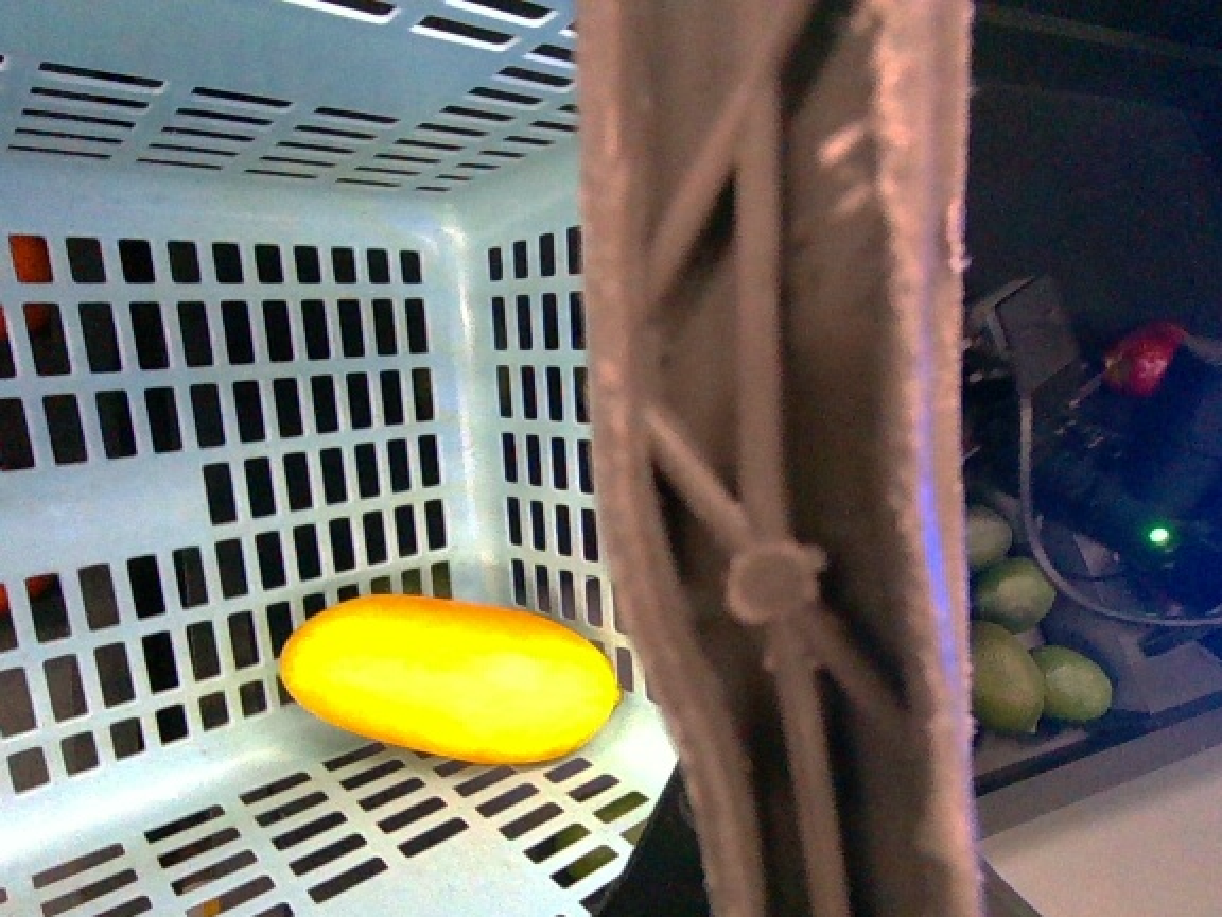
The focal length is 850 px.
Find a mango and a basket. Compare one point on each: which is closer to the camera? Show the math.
Mango: at (450, 676), depth ≈ 28.6 cm
Basket: at (255, 130), depth ≈ 21.9 cm
Comparison: 21.9 < 28.6
Closer to the camera: basket
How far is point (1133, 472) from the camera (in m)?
0.434
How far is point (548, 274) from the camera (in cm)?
29.4
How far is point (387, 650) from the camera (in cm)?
28.6
